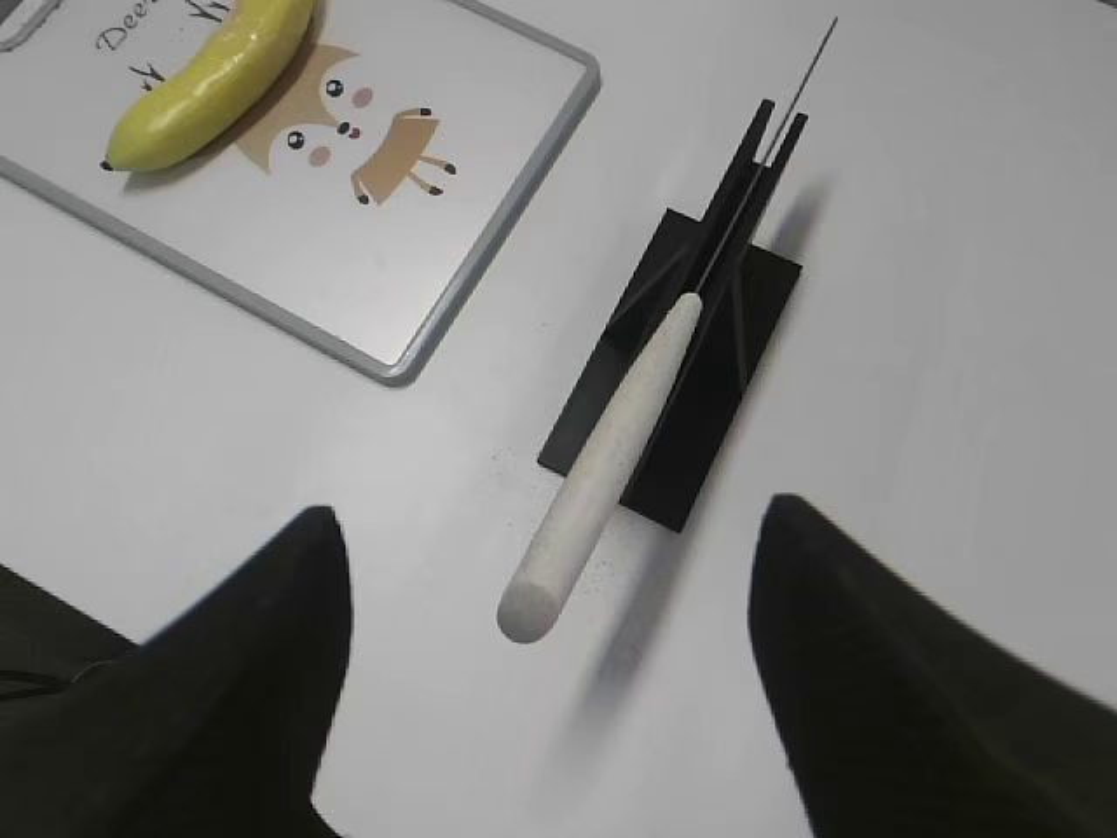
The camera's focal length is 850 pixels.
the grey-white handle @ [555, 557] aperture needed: 1.8 cm.
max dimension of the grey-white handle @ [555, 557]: 13.2 cm.
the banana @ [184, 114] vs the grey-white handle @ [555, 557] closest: The grey-white handle.
